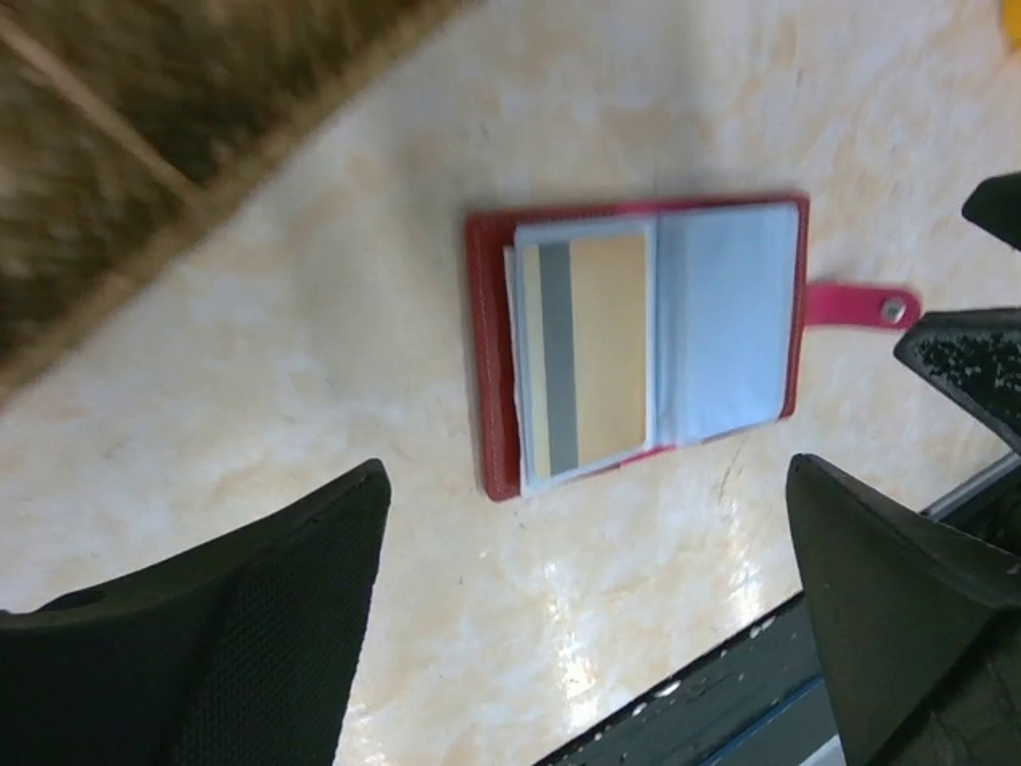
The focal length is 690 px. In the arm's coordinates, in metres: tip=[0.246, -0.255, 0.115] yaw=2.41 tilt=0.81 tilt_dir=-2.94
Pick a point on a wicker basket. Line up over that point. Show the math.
Wicker basket: pixel (109, 112)
Spot straight below the gripper: (429, 375)
Gap right in the image ≈ -0.081 m
Gap up in the image ≈ 0.079 m
Image right, in the arm's axes = (cos(yaw), sin(yaw)) = (cos(2.41), sin(2.41)) = (-0.744, 0.668)
Image up, in the arm's axes = (-sin(yaw), cos(yaw)) = (-0.668, -0.744)
Move = gap right × image right + gap up × image up = -0.081 × (-0.744, 0.668) + 0.079 × (-0.668, -0.744) = (0.007, -0.113) m
New position = tip + move = (0.246, -0.255) + (0.007, -0.113) = (0.253, -0.368) m
Distance to move = √(0.007² + (-0.113)²) = 0.113 m
Lined up to begin with (within 0.02 m)? 0.113 ≥ 0.02, so no
